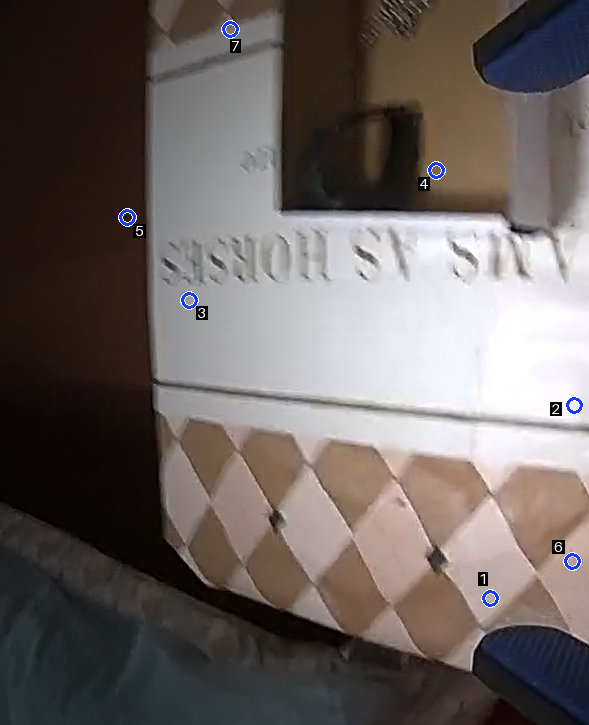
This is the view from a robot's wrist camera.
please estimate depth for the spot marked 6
321mm
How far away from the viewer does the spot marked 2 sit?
314mm
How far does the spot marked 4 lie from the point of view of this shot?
341mm
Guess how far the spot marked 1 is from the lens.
351mm
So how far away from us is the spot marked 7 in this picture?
415mm
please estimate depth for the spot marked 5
1165mm
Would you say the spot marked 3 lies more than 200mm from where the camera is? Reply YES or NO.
YES
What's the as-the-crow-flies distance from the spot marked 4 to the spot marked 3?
200mm
